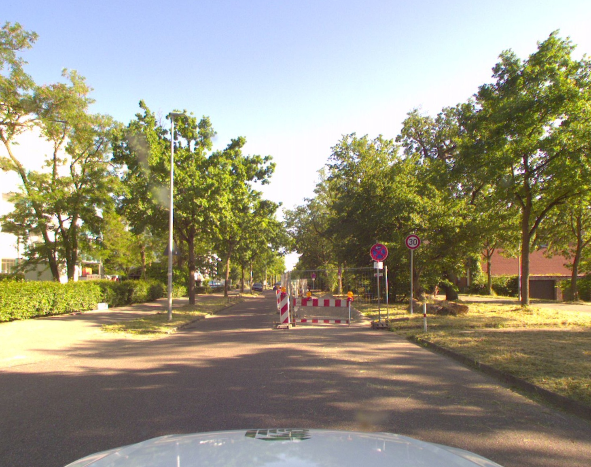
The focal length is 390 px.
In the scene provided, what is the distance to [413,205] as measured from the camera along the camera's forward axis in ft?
67.3

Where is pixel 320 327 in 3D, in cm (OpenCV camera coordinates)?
(82, 326, 1352)

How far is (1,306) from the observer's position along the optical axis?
13.1m

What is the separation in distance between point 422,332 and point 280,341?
3997mm

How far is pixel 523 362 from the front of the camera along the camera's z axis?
6.57 meters

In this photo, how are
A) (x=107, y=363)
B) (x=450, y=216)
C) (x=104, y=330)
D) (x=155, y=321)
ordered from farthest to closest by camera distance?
(x=450, y=216) > (x=155, y=321) > (x=104, y=330) > (x=107, y=363)

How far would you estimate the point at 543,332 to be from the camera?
35.2ft

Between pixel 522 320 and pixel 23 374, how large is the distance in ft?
46.8

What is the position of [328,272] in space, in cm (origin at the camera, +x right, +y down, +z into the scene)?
(408, 517, 5090)

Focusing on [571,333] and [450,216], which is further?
[450,216]

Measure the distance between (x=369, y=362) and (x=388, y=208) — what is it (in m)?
14.3

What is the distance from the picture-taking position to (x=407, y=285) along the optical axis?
25.6 m

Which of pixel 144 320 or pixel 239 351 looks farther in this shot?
pixel 144 320

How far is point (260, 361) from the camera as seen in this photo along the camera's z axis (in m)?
7.50

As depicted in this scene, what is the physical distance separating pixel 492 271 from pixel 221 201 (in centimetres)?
3403

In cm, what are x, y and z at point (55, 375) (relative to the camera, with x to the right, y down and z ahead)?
(-434, 251, 656)

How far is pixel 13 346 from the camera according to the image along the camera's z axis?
9.64m

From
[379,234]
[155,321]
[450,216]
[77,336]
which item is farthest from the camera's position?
[379,234]

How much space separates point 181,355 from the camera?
8408mm

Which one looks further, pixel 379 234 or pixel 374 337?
pixel 379 234

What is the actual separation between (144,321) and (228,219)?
29.4ft

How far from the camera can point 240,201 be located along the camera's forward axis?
24334 mm

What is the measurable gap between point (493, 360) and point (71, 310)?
1801cm
